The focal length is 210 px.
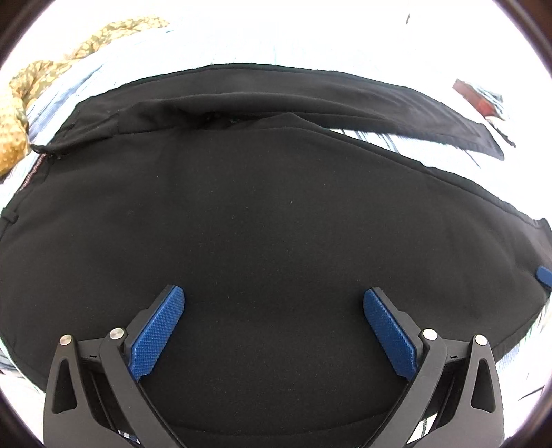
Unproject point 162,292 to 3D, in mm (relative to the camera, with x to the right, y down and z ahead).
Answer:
(-47, 28, 79)

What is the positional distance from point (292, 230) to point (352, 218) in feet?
0.116

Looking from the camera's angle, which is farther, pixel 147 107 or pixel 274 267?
pixel 147 107

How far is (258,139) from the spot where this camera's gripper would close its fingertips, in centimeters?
9.8

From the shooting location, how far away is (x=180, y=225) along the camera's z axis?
106mm

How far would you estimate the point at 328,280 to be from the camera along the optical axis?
9.9cm

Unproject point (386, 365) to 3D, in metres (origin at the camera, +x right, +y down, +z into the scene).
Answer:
(0.052, 0.064, 0.073)

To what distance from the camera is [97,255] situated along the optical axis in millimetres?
89

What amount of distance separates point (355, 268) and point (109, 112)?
312mm

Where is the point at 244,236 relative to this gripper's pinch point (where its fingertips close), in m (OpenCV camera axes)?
(-0.014, -0.030, -0.025)

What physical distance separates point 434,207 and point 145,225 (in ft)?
0.635

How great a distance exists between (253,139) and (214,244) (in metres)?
0.080

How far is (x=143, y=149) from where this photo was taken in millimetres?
130

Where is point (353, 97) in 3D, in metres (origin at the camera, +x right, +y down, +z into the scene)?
(0.107, -0.175, 0.232)

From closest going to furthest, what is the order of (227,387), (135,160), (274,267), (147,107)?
1. (227,387)
2. (274,267)
3. (135,160)
4. (147,107)

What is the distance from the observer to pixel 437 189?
0.447 feet

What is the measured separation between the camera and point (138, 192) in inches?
4.40

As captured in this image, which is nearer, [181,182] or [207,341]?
[207,341]

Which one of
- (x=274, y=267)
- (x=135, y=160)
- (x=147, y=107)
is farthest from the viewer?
(x=147, y=107)

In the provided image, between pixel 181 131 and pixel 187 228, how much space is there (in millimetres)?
87

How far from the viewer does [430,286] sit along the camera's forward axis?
9.6cm

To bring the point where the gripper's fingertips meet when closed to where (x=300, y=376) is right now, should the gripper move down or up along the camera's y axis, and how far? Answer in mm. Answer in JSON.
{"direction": "down", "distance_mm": 28}

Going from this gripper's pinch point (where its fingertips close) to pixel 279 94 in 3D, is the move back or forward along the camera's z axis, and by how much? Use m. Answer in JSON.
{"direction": "forward", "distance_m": 0.037}

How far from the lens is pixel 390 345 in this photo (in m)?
0.066

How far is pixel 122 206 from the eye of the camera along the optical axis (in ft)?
0.350

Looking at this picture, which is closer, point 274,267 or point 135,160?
point 274,267

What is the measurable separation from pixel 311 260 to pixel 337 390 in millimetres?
65
